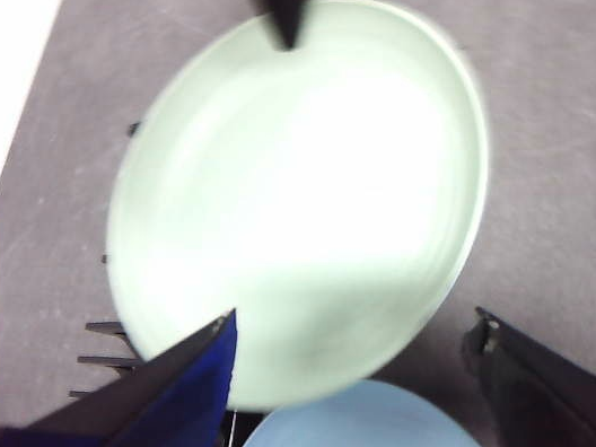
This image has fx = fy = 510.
Q: Tell me how the hand must move, in its own frame, to be at the blue plate at (364, 443). Tell me briefly.
A: 0.5cm right, 16.3cm down and 13.1cm forward in the hand's frame.
Q: Ignoring left-right and up-down, how far ahead of the fingers along the tool axis is the green plate at (303, 193)? Tell me briefly.
A: Looks like 14.7cm.
Q: Quick one: lateral offset from the jaws to the green plate at (303, 193)? Tell me briefly.
A: About 2.8cm left, I think.
